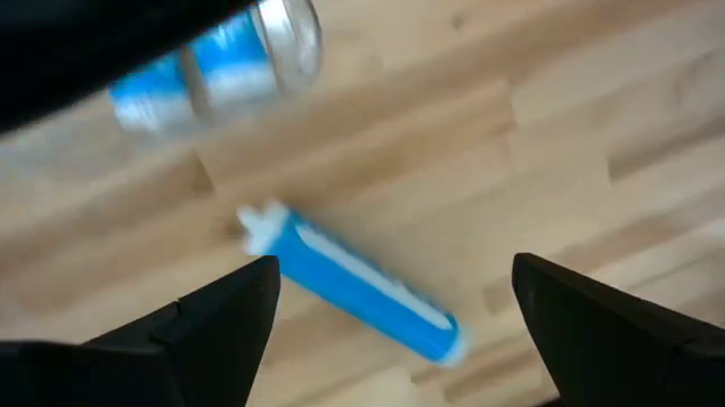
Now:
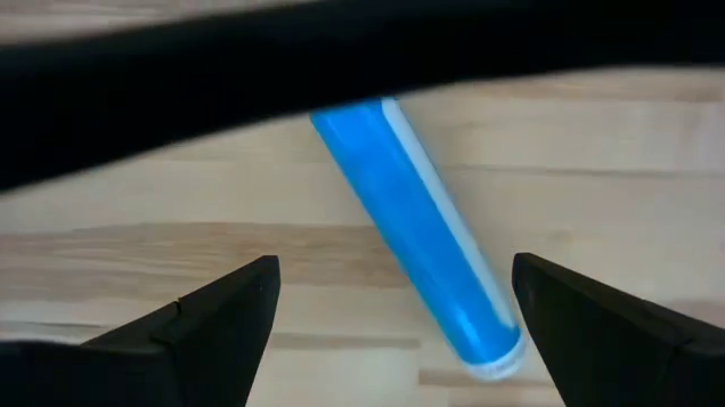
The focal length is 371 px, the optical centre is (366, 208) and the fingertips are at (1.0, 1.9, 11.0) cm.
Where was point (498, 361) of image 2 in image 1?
[450, 350]
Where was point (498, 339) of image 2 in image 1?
[443, 337]
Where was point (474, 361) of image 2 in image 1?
[437, 357]
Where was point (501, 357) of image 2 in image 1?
[450, 347]
